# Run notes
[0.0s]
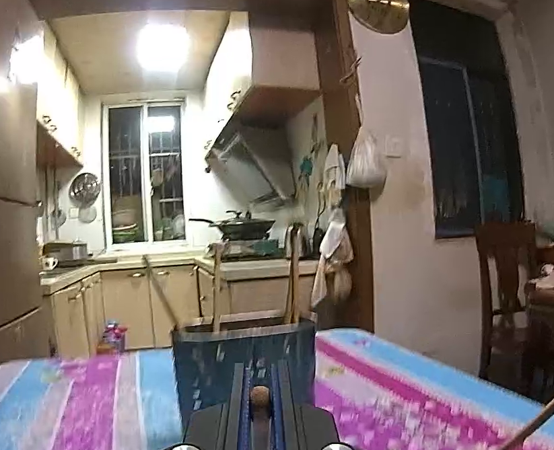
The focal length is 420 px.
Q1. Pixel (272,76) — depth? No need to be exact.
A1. approx. 6 ft

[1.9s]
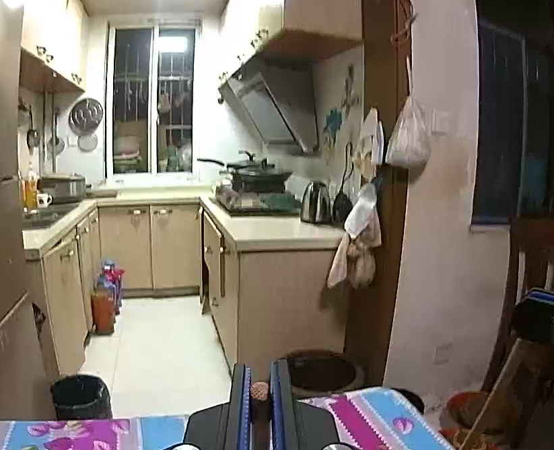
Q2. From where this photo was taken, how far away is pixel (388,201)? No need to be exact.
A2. approx. 5 ft

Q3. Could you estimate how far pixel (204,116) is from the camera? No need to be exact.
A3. approx. 11 ft

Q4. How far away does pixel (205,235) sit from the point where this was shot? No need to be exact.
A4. approx. 9 ft

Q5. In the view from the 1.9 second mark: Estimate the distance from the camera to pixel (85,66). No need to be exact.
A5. approx. 10 ft

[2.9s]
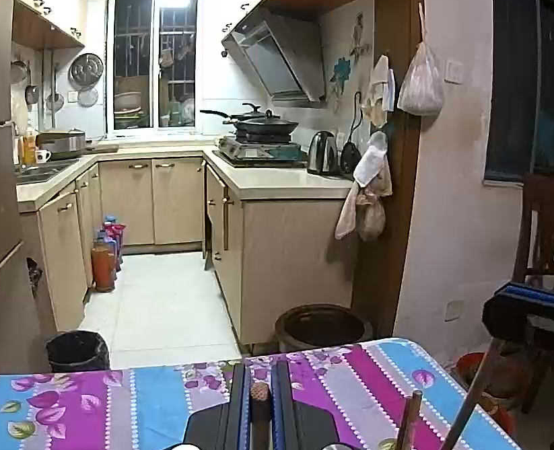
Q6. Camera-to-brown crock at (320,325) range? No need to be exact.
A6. approx. 6 ft

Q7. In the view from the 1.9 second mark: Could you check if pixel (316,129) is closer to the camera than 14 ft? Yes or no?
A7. yes

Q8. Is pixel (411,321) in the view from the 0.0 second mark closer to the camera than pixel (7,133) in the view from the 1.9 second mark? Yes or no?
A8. no

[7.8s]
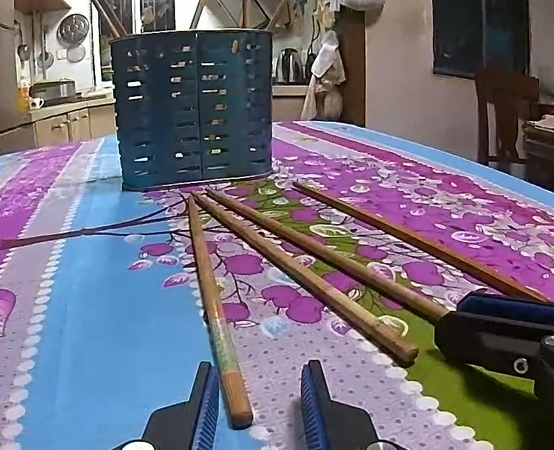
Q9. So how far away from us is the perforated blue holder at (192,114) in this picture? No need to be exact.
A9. approx. 1 ft

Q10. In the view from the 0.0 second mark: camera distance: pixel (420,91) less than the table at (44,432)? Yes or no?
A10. no

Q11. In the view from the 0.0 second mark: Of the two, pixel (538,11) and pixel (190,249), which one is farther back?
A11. pixel (190,249)

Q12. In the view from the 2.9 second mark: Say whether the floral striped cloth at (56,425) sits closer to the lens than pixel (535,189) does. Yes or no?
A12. yes

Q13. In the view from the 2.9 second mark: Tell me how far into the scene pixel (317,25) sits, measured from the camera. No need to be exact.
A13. approx. 7 ft

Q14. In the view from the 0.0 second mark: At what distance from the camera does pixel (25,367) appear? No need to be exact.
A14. approx. 2 ft

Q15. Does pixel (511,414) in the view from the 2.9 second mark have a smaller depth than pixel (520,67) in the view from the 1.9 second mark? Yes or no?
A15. yes

